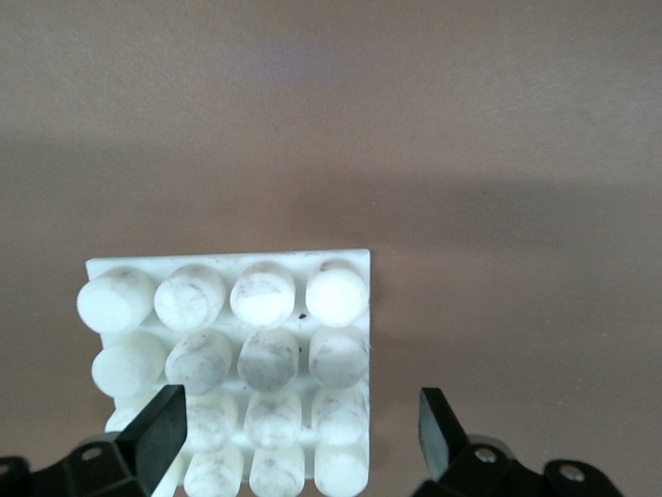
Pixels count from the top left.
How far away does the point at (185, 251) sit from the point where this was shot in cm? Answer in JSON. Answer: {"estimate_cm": 18.5}
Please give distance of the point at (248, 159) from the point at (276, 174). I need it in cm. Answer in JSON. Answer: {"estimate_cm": 1.3}
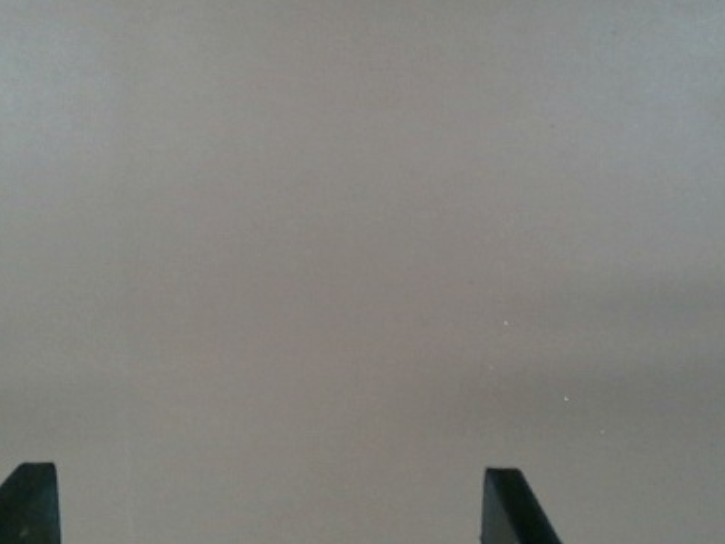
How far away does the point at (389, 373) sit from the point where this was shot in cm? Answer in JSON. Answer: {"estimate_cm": 59.4}
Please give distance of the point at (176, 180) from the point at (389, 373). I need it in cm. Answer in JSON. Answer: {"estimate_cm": 22.7}
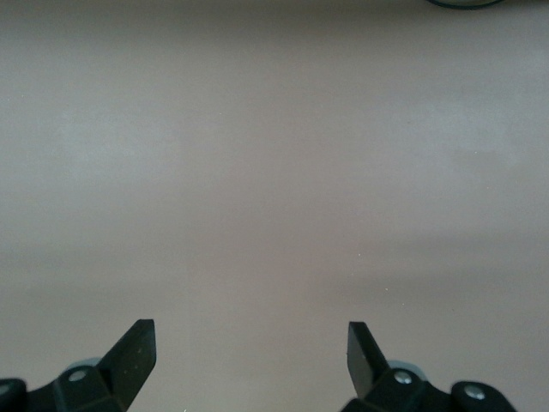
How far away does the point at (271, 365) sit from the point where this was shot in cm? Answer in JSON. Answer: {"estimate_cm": 59.8}
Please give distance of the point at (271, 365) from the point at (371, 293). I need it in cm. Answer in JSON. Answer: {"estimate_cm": 22.3}
